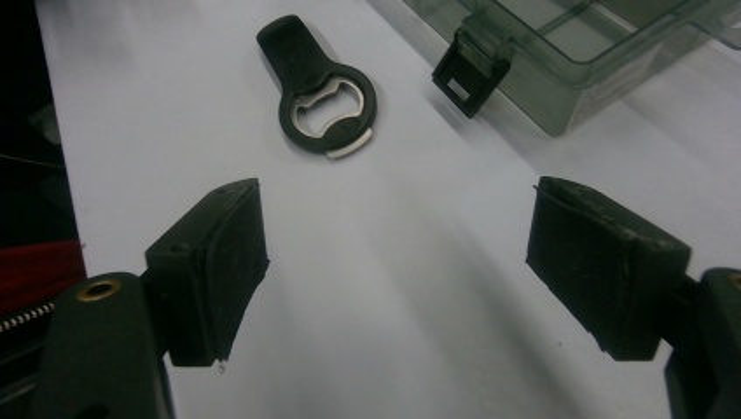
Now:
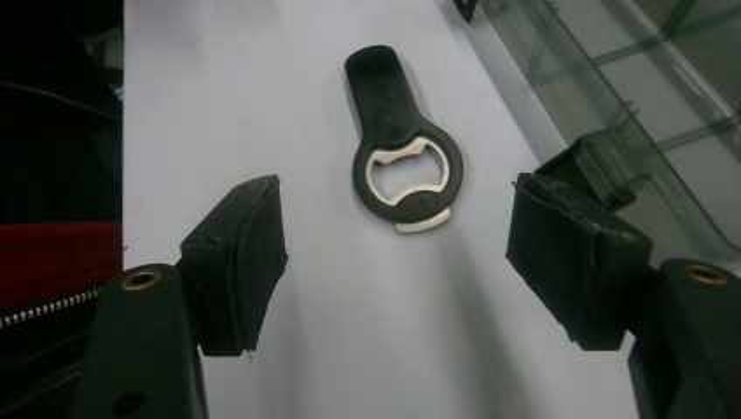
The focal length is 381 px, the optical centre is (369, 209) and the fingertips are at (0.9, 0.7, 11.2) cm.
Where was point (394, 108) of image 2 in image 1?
[305, 60]
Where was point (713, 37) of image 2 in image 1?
out of view
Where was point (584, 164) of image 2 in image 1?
[468, 54]
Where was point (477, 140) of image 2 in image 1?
[385, 71]
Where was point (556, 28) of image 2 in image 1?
out of view
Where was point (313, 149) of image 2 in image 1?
[243, 114]
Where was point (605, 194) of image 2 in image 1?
[487, 67]
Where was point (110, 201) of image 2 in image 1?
[62, 225]
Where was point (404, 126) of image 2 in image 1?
[317, 72]
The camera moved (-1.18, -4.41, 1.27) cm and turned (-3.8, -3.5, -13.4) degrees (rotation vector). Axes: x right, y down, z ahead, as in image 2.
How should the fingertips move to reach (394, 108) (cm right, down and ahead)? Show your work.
Match in image 1: (305, 60)
Lens distortion: small
Corrected for the turn = (305, 60) rotated by (3.8, 3.5, 13.4) degrees = (367, 23)
Parallax in y = 23 - 108 = -85 px
Pixels from centre = 23 - 209 = -186 px
Depth = (focal length * move down - pixels from centre * move ahead) / parallax = (381 * (-4.41) - (-186) * 1.27) / (-85) = (-1680.21 - (-236.22)) / (-85) = -1443.99 / (-85) = 17.0 cm
Right of the camera = (x - centre x) * depth / focal length = (394 - 369) * 17.0 / 381 = 1.1 cm
Down from the camera = (y - centre y) * depth / focal length = (108 - 209) * 17.0 / 381 = -4.5 cm
Offset = (right, down, depth) - fingertips = (1.1, -4.5, 17.0) - (0.9, 0.7, 11.2) = (0.2, -5.2, 5.8) cm
Between the fingers? no
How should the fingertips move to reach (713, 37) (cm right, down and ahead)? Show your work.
Match in image 1: out of view, so can't triangulate
Depth by eye ≈ 15.1 cm
Right of the camera = (x - centre x) * depth / focal length = (713 - 369) * 15.1 / 381 = 13.6 cm
Down from the camera = (y - centre y) * depth / focal length = (37 - 209) * 15.1 / 381 = -6.8 cm
Offset = (right, down, depth) - fingertips = (13.6, -6.8, 15.1) - (0.9, 0.7, 11.2) = (12.7, -7.5, 3.9) cm
Between the fingers? no
